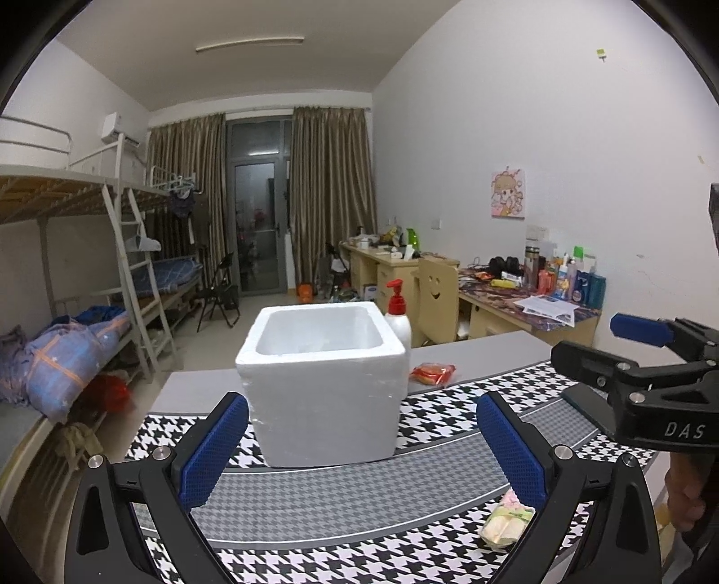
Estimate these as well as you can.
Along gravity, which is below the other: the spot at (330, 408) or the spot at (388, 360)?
The spot at (330, 408)

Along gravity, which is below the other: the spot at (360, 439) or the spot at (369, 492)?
The spot at (369, 492)

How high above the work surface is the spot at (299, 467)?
0.000 m

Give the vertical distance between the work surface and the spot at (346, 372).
0.144 m

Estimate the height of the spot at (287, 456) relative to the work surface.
0.025 m

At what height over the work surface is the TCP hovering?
0.212 m

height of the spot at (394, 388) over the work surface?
0.117 m

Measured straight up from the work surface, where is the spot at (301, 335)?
0.118 m

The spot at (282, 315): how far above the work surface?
0.150 m

